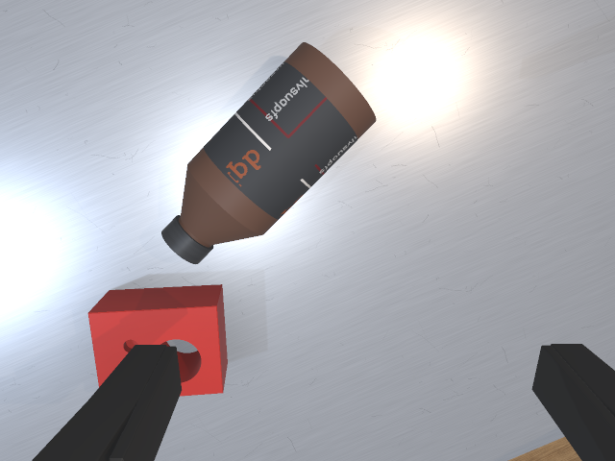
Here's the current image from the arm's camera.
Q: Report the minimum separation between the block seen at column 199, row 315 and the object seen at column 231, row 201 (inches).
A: about 1.1 in
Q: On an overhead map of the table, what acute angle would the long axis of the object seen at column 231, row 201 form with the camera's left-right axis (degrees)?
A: about 45°
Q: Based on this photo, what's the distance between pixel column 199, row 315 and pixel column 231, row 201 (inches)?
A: about 3.3 in
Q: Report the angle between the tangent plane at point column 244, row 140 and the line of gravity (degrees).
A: about 58°
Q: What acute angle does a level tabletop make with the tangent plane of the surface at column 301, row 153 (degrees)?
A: about 18°
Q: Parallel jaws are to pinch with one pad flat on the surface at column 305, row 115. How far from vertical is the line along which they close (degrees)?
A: about 5°
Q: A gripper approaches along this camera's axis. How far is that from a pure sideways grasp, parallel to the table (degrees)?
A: about 75°
